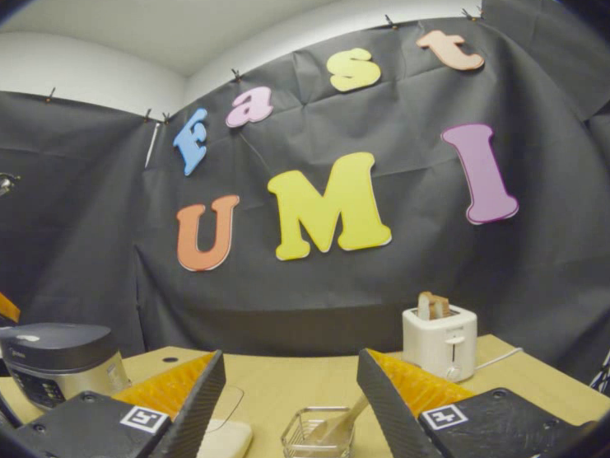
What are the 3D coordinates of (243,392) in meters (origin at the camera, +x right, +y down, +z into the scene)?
(-0.136, 0.420, 0.502)

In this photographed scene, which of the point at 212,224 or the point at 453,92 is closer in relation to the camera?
the point at 453,92

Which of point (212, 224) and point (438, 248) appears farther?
point (212, 224)

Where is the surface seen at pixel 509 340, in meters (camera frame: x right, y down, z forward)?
(0.575, 0.321, 0.522)

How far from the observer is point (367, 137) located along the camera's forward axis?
2.490ft

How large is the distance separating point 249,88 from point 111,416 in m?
1.31

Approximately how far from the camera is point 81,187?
0.93 meters

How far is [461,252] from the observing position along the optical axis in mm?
608

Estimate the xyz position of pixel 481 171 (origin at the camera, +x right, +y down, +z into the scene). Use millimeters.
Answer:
(468, -184, 599)

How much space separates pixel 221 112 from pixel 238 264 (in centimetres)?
81.3

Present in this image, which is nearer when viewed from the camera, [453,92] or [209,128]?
[453,92]

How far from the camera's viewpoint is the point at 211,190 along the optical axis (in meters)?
1.03

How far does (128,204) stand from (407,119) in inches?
50.45

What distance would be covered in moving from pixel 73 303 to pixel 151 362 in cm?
46.3

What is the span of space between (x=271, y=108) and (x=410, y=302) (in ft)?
3.00

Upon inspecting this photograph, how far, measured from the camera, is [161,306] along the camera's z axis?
40.01 inches

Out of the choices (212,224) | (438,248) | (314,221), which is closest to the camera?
(438,248)

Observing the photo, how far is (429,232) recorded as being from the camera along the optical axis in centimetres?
64.2

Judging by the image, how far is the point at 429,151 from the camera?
26.34 inches

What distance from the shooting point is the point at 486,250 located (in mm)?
585

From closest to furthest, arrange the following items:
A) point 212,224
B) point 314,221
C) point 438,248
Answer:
point 438,248 < point 314,221 < point 212,224

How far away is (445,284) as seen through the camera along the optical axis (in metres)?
0.61

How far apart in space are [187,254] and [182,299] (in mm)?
206
